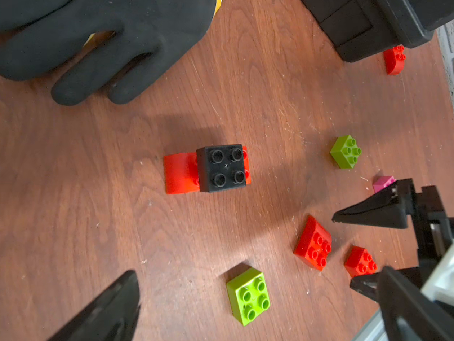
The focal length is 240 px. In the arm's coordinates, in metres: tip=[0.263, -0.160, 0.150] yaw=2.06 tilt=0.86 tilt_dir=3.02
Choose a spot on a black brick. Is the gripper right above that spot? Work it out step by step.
Black brick: pixel (221, 167)
Spot straight below the gripper: (170, 229)
Offset right in the image ~ 0.020 m
Offset up in the image ~ 0.047 m
Image right, in the arm's axes = (cos(yaw), sin(yaw)) = (cos(2.06), sin(2.06)) = (-0.470, 0.883)
Image up, in the arm's axes = (-sin(yaw), cos(yaw)) = (-0.883, -0.470)
Move = offset right * image right + offset up * image up = 0.020 * (-0.470, 0.883) + 0.047 * (-0.883, -0.470) = (-0.051, -0.004) m
New position = tip + move = (0.263, -0.160) + (-0.051, -0.004) = (0.212, -0.164) m
Distance to move = sqrt((-0.051)**2 + (-0.004)**2) = 0.051 m
Lined up (within 0.02 m)? 0.051 >= 0.02, so no
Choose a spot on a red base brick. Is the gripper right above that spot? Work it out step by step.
Red base brick: pixel (180, 173)
Spot straight below the gripper: (170, 229)
Offset right in the image ~ 0.001 m
Offset up in the image ~ 0.045 m
Image right, in the arm's axes = (cos(yaw), sin(yaw)) = (cos(2.06), sin(2.06)) = (-0.470, 0.883)
Image up, in the arm's axes = (-sin(yaw), cos(yaw)) = (-0.883, -0.470)
Move = offset right * image right + offset up * image up = 0.001 * (-0.470, 0.883) + 0.045 * (-0.883, -0.470) = (-0.040, -0.020) m
New position = tip + move = (0.263, -0.160) + (-0.040, -0.020) = (0.223, -0.180) m
Distance to move = sqrt((-0.040)**2 + (-0.020)**2) = 0.045 m
Lined up (within 0.02 m)? 0.045 >= 0.02, so no
